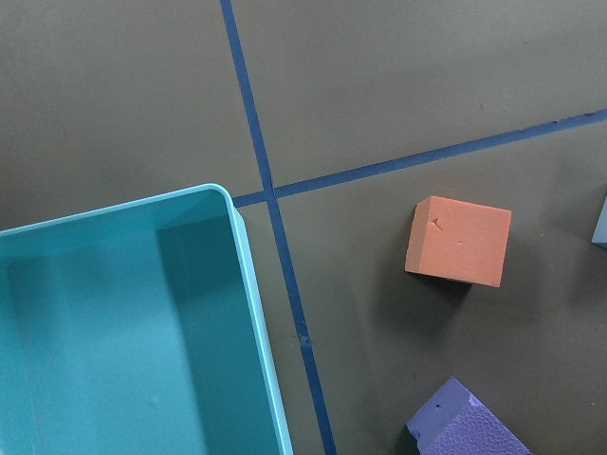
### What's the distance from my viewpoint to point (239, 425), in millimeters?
Somewhere near 388 mm.

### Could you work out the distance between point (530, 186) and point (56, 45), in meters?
Roughly 0.454 m.

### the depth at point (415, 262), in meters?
Somewhere near 0.352 m.

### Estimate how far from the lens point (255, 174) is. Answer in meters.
Its depth is about 0.400 m.

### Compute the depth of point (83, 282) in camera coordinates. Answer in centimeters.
39.7 cm, roughly.

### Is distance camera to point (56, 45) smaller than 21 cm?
no

